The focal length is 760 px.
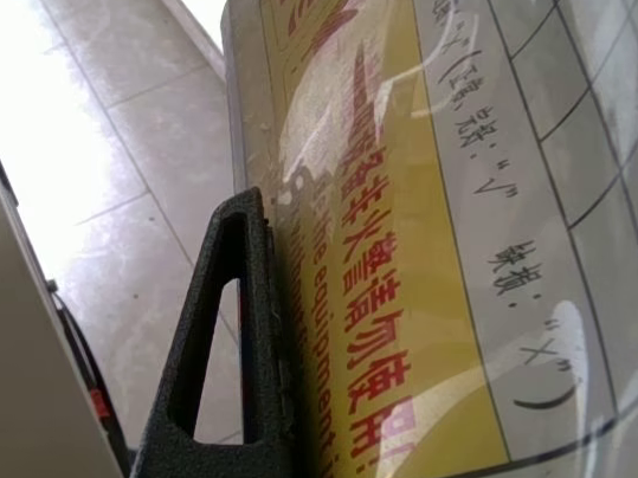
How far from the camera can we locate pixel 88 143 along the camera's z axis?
1.776 m

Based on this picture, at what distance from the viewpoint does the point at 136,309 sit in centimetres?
150.8

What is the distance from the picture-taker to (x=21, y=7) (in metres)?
2.100

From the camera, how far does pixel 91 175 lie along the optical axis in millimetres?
1714

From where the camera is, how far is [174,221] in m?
1.634

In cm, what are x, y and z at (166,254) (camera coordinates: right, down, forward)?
(-32.4, 3.3, 158.4)

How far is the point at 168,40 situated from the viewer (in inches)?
78.17

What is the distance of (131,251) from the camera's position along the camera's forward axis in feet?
5.218

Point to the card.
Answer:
(472,166)

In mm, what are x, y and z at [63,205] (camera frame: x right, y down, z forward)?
(-577, -77, 1667)

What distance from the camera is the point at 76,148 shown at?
1.766 meters

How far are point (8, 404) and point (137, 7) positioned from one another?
196.8 centimetres
